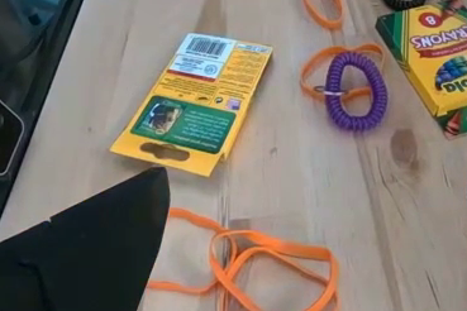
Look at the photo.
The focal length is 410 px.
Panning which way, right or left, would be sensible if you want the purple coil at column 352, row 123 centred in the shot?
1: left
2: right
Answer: 2
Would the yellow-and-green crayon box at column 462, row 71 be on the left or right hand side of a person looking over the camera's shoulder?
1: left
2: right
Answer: 2
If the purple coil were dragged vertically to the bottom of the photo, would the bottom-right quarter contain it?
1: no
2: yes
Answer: 2
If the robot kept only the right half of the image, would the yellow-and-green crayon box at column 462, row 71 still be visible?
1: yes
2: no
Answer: 1
